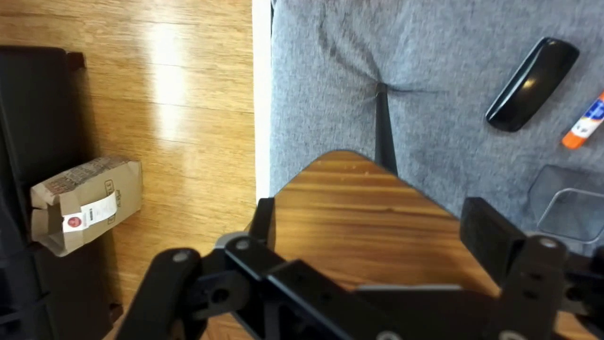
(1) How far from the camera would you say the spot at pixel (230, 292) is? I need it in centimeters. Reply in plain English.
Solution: The depth of the spot at pixel (230, 292) is 11.5 centimeters.
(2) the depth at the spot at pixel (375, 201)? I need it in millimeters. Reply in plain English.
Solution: The estimated depth of the spot at pixel (375, 201) from the camera is 210 millimeters.
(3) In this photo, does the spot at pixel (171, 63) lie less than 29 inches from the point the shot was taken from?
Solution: No.
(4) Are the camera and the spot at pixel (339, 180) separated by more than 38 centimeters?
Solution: No.
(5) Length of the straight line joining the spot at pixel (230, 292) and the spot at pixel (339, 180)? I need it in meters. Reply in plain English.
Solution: The actual distance between the spot at pixel (230, 292) and the spot at pixel (339, 180) is close to 0.112 meters.
